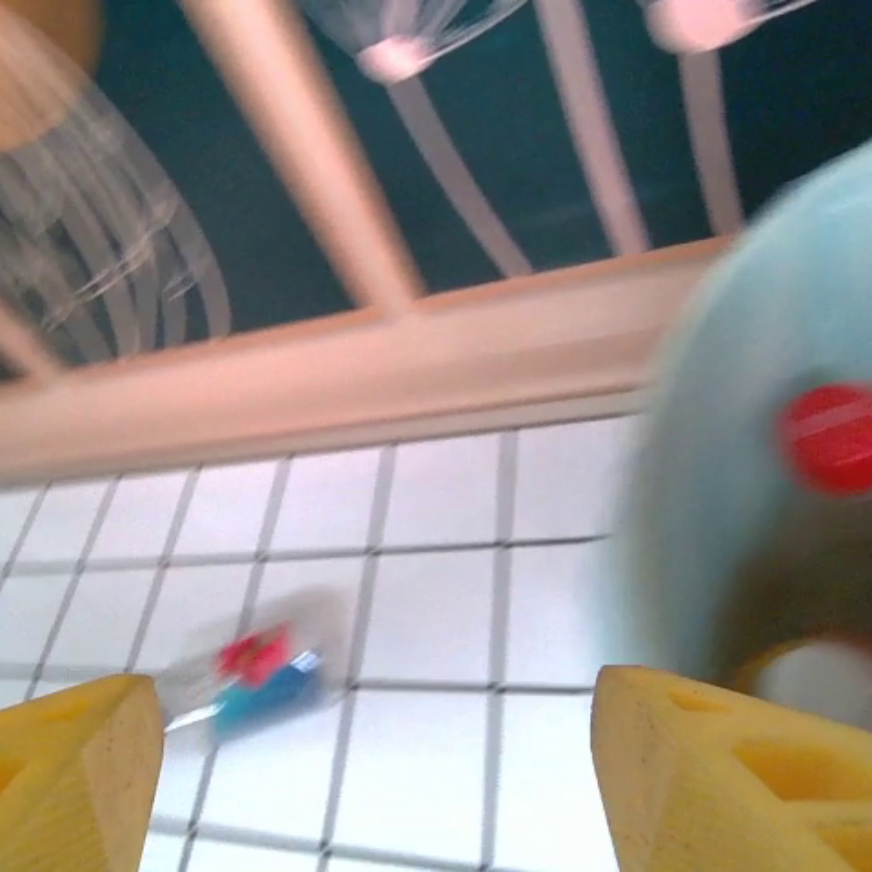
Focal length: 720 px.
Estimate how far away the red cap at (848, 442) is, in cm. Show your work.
Real size ≈ 3.3 cm
Edge pixels: (840, 383), (856, 494)
Apparent size = sqrt((856 - 840)^2 + (494 - 383)^2) = 112 px
Depth = focal length * real size / apparent size = 720 * 3.3 / 112 = 21.2 cm
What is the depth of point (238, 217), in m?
0.480
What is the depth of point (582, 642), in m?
0.438
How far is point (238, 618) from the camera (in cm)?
55.7
